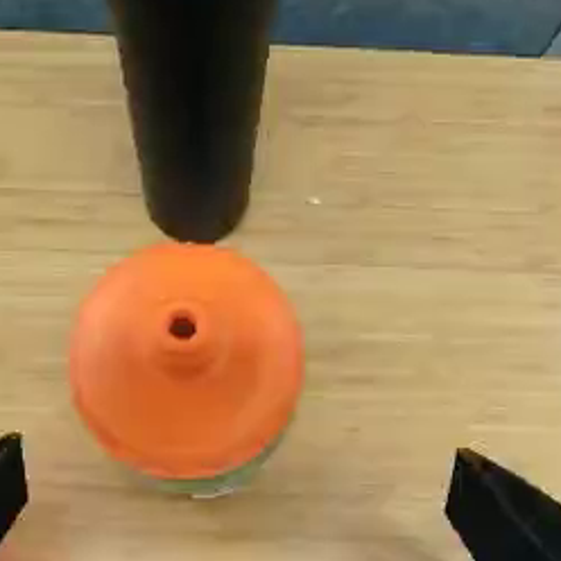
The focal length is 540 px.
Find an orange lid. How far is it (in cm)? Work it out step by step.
Location: (186, 335)
Opposite edges: (186, 245), (186, 478)
Size in the image = 478 - 245 = 233 px
True size ~ 6.6 cm
Depth = focal length * true size / size in the image = 540 * 6.6 / 233 = 15.3 cm
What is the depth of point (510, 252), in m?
0.388
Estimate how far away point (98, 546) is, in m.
0.321
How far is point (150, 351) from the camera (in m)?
0.142
